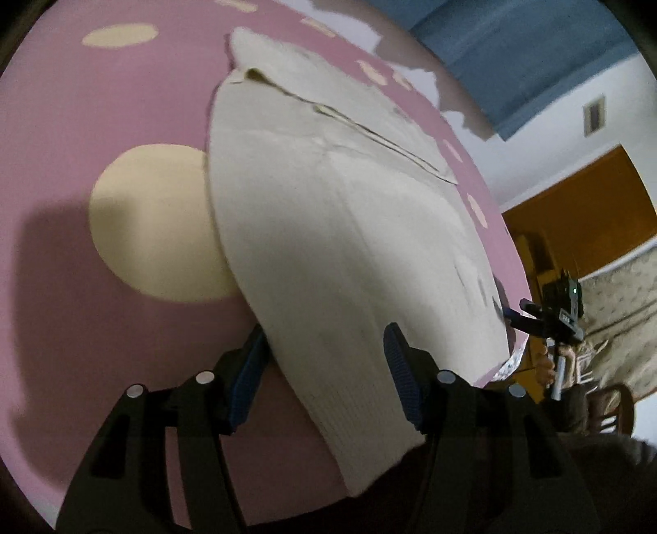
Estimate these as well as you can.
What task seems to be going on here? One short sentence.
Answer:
Someone seems to be folding a knitted garment on a table with hand-held grippers.
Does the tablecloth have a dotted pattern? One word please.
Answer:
Yes
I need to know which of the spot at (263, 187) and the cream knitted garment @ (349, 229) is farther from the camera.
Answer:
the cream knitted garment @ (349, 229)
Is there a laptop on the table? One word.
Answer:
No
